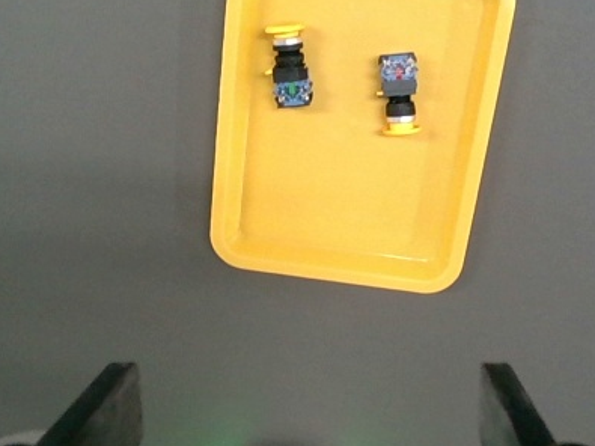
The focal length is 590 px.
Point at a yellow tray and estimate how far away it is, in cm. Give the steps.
Position in the image: (321, 198)
Edge pixels: (220, 95), (489, 133)
Size in pixels = sqrt((489 - 220)^2 + (133 - 95)^2) = 272 px
Real size ≈ 26.3 cm
Depth = focal length * real size / size in pixels = 590 * 26.3 / 272 = 57.0 cm
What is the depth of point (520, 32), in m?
0.565
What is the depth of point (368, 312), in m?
0.653
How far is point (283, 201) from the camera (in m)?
0.619
